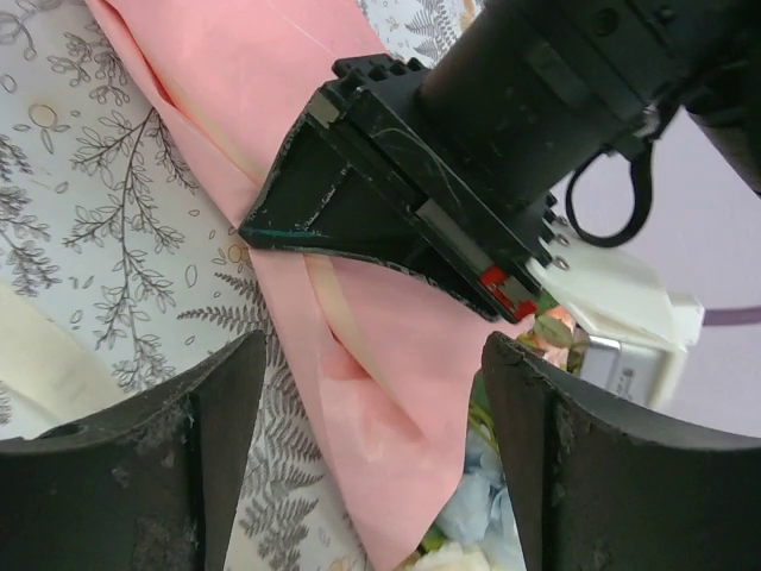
Prompt: How big is the sideways gap from the hand to the salmon-pink matte paper sheet near (246, 62), and which way (mm)? Positive means right.
Response: -63

Prompt: On which side, left or right, of the fingers is the cream gold-lettered ribbon near (45, 368)?
Response: left

Prompt: Looking down the gripper's axis, how far ahead of the tips is the salmon-pink matte paper sheet near (246, 62) (mm)?
Response: 156

